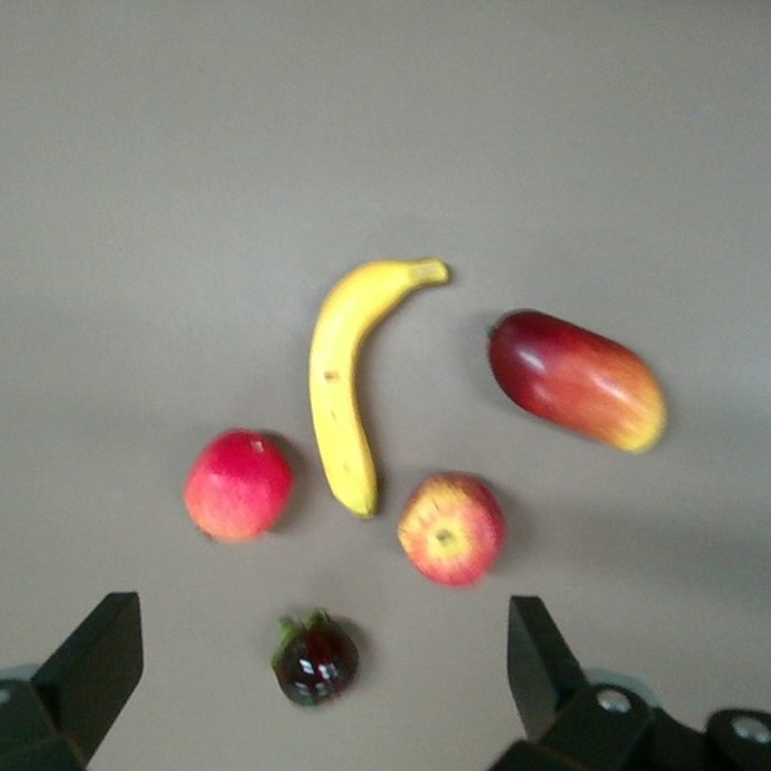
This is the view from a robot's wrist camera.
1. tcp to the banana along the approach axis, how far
That'd be 27.5 cm.
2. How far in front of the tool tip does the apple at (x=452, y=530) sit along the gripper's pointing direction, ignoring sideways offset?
Something like 23.0 cm.
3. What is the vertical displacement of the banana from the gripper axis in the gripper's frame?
Move 11.2 cm up.
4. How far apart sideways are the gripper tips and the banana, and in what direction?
Estimate: 2.0 cm to the right.
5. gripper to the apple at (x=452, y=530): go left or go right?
Right, judging by the image.
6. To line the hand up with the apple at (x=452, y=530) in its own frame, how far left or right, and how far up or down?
It's 6.6 cm to the right and 4.6 cm down.
